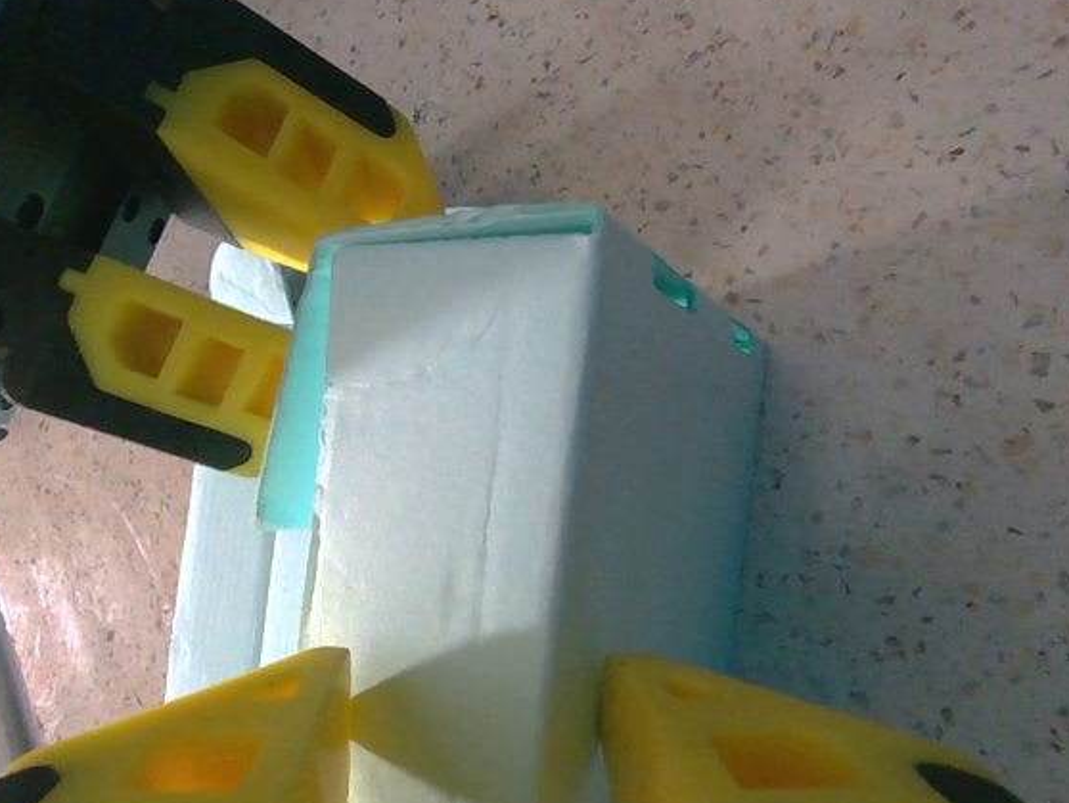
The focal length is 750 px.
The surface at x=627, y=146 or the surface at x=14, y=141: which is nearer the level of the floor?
The surface at x=627, y=146 is lower.
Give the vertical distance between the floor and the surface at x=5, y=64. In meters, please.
Its height is 0.121 m.
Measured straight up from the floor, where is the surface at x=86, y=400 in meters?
It's 0.109 m up.
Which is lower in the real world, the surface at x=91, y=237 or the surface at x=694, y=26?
It's the surface at x=694, y=26.
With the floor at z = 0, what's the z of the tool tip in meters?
The drop is 0.092 m.
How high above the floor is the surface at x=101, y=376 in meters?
Its height is 0.108 m.
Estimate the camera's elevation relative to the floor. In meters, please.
The camera is at 0.173 m.
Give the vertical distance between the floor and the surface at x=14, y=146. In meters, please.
It's 0.117 m up.
